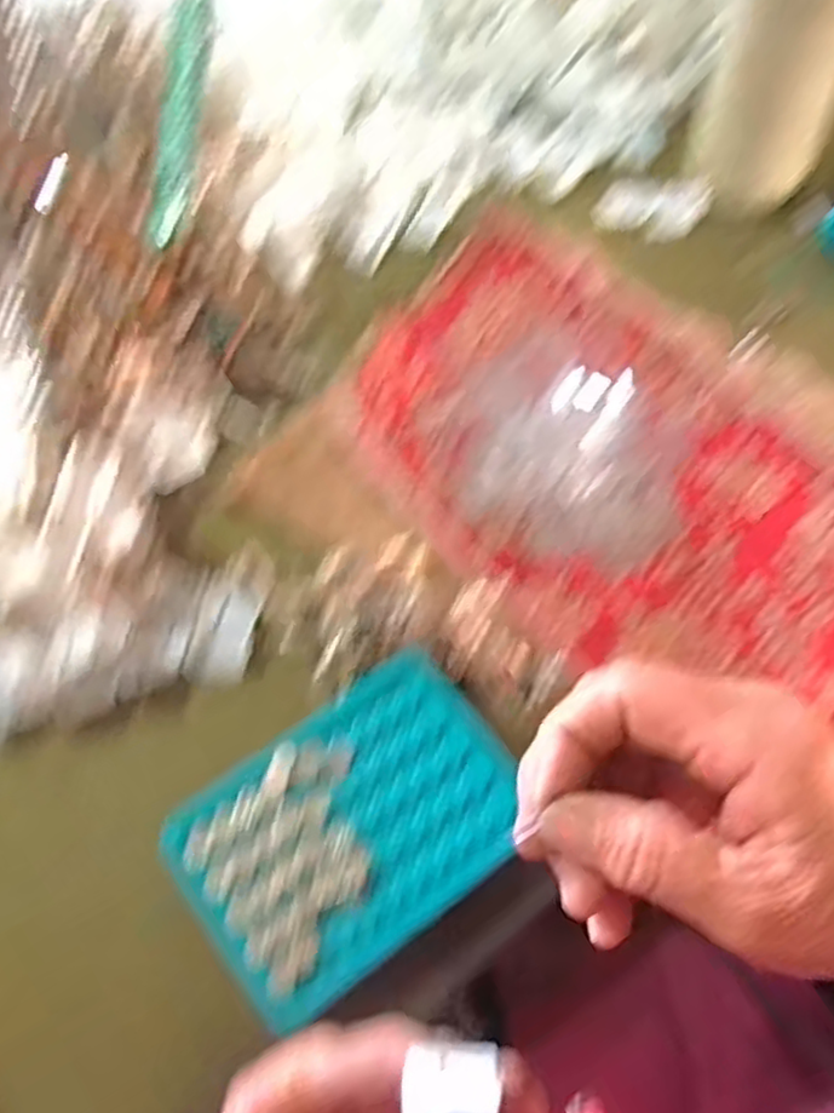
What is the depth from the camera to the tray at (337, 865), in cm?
34.1
